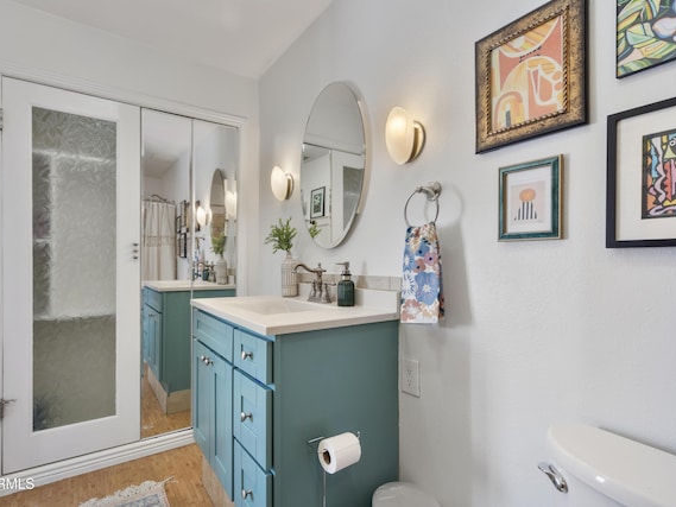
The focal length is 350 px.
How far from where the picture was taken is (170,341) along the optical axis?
2333 millimetres

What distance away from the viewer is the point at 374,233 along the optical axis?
165 cm

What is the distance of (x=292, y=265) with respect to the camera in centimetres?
207

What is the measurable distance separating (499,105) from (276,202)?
160 cm

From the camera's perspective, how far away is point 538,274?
3.50ft

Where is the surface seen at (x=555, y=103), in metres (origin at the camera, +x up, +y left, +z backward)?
(0.42, -0.61, -1.02)

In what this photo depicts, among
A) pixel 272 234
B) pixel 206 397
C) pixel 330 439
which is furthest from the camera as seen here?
pixel 272 234

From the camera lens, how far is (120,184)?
2.15 meters

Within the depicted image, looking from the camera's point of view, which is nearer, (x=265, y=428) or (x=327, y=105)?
(x=265, y=428)

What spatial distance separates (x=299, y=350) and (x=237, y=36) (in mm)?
1999

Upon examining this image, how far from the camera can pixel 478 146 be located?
3.99ft

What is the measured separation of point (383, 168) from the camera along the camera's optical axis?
162cm

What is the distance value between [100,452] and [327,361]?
1730 mm

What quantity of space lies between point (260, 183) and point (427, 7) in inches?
63.7

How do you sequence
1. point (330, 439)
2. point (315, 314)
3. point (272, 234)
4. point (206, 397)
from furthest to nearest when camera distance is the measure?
point (272, 234) > point (206, 397) > point (315, 314) > point (330, 439)

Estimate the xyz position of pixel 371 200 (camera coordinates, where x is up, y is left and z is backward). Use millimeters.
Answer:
(252, -155, -1675)

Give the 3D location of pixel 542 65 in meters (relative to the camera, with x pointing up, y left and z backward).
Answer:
(0.55, -0.60, -1.05)

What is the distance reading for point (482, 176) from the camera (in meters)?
1.22

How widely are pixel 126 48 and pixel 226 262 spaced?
1.49 metres

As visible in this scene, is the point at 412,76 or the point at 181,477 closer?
the point at 412,76

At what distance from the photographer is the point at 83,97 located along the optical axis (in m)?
2.04

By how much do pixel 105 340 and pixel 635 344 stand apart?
8.17ft

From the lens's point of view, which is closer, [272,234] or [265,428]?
[265,428]
